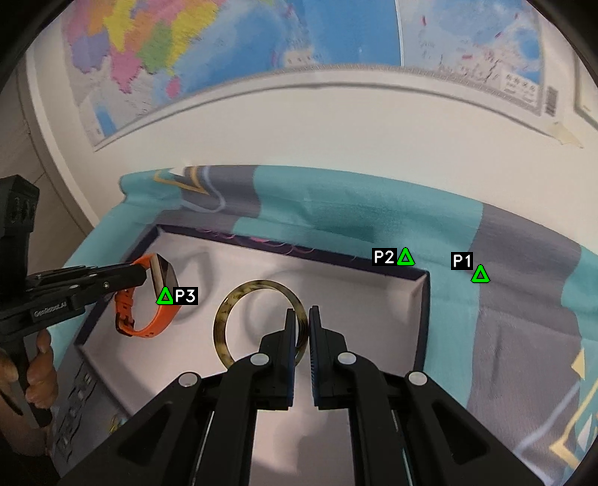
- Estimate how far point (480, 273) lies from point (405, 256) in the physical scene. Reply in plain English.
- 9.7cm
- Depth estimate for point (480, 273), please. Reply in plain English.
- Maybe 18.7cm.
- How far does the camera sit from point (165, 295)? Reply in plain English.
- Maybe 13.3cm.
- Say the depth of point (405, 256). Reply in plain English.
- Looks like 19.1cm.
